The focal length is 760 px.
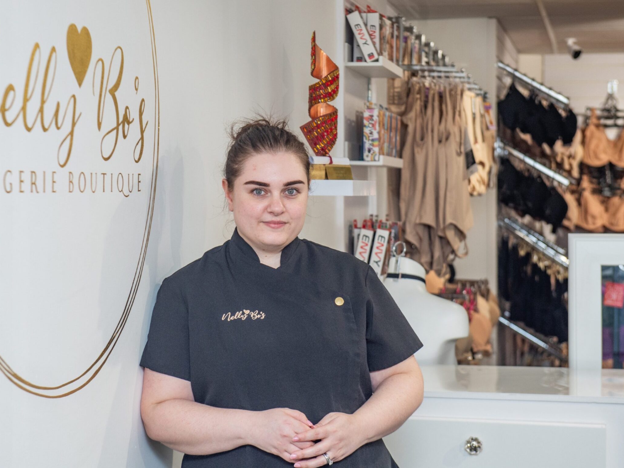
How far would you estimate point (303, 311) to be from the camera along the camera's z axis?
1.57 meters

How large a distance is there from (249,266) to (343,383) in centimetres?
31

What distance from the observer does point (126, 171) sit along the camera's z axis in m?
1.47

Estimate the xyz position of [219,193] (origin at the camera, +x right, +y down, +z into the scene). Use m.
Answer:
(-0.26, -0.11, 2.13)

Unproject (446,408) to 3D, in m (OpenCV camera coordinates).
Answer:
(0.40, 0.51, 2.26)

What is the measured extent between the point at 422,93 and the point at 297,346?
3.51 metres

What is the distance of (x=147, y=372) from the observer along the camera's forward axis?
1.55m

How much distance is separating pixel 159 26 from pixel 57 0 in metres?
0.45

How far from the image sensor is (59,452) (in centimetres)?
122

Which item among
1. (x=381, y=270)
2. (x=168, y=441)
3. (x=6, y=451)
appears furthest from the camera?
(x=381, y=270)

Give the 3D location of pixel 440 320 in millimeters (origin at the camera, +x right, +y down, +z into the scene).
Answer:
(475, 322, 2834)

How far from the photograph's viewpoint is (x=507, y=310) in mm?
6051

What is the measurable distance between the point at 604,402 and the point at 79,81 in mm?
1673

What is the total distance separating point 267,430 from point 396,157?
269 centimetres

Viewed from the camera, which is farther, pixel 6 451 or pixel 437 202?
pixel 437 202

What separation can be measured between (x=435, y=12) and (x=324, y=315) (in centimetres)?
450

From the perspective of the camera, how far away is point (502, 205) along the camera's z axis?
6149mm

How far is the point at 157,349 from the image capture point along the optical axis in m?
1.52

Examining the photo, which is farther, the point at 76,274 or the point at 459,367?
the point at 459,367

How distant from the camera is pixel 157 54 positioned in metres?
1.62

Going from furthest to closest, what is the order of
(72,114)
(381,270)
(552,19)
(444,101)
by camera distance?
(552,19) → (444,101) → (381,270) → (72,114)

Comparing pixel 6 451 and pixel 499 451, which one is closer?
pixel 6 451

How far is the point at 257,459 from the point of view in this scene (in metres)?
1.49
